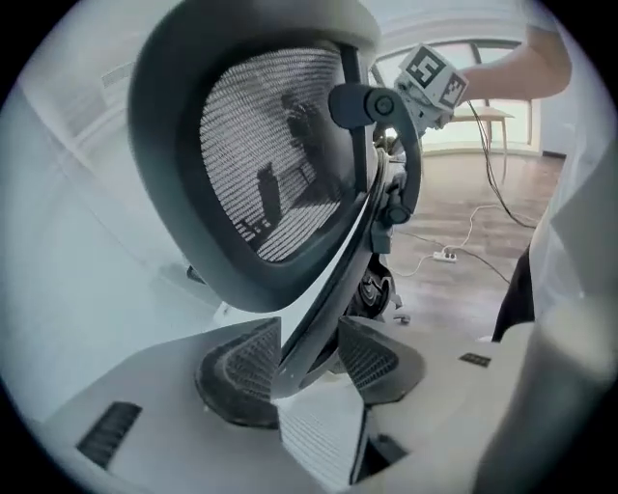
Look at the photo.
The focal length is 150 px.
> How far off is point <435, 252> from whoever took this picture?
94.2 centimeters
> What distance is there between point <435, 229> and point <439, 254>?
27.5 centimeters
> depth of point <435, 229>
105.6 centimeters
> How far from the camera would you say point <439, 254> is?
91.5 centimeters
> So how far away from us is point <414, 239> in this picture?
111.8 centimeters
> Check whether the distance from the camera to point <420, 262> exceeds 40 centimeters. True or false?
true
